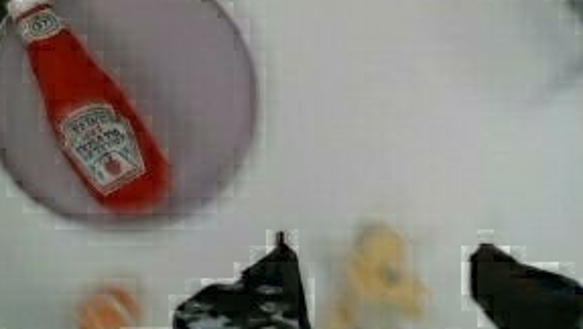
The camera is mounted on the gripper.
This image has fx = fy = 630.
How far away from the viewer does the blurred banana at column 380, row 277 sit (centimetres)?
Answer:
Roughly 59.8 cm from the viewpoint.
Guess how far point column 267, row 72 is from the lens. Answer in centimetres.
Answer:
It's roughly 58.6 cm from the lens.
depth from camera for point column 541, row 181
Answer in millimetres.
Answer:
Depth: 607 mm.
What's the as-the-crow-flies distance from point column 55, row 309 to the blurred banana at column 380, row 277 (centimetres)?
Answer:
~30.6 cm
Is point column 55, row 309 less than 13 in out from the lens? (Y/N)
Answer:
N
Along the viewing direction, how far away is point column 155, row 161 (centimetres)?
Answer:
Depth: 54.4 cm.
